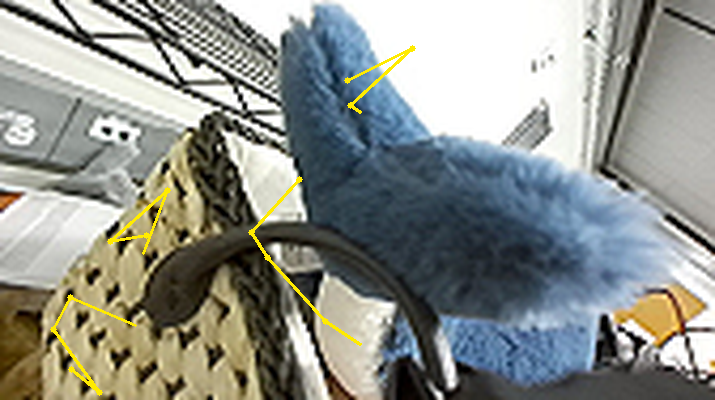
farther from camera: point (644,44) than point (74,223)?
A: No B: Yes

B: Yes

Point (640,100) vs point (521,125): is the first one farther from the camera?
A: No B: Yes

B: Yes

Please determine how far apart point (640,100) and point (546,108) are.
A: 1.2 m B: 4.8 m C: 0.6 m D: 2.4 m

A: 1.2 m

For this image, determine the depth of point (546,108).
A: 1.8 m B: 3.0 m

A: 1.8 m

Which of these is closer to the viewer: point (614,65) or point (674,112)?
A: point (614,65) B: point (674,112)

A: point (614,65)

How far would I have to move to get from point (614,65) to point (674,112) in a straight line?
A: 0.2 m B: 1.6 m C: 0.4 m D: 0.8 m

D: 0.8 m

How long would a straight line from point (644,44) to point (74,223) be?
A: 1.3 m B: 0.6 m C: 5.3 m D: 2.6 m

D: 2.6 m

